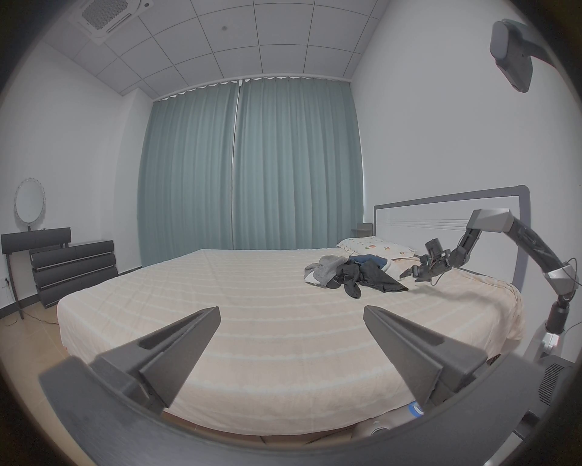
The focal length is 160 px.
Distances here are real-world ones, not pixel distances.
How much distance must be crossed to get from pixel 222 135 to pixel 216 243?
1.448 m

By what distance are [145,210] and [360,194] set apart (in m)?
3.155

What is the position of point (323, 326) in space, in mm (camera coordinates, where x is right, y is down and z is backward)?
(96, 271, -405)

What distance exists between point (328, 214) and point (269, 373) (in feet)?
6.083

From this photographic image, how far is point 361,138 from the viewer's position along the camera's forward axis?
1.827 metres

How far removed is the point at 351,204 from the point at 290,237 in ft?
2.981

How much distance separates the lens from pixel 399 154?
1.142 metres

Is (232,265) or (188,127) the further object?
(188,127)

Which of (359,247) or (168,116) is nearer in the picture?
(359,247)

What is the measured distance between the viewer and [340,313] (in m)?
0.465

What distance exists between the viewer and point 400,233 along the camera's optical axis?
3.890 ft

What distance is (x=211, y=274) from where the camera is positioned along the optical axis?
83.7 centimetres

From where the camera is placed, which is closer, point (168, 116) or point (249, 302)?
point (249, 302)

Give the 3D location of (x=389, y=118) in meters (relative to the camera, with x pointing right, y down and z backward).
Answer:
(0.982, -1.124, -1.180)

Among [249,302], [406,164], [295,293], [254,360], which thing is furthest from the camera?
[406,164]

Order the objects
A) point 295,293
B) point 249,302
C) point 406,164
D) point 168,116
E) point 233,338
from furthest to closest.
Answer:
1. point 168,116
2. point 406,164
3. point 295,293
4. point 249,302
5. point 233,338

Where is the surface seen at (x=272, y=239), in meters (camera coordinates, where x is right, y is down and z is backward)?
(-0.225, 0.084, -1.934)

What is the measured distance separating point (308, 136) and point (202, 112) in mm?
1623

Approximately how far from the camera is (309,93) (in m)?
1.801

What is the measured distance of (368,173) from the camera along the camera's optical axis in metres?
1.771

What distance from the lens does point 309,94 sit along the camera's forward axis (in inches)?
70.96

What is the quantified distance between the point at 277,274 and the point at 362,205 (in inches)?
64.25

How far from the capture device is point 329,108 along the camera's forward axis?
183.0 cm
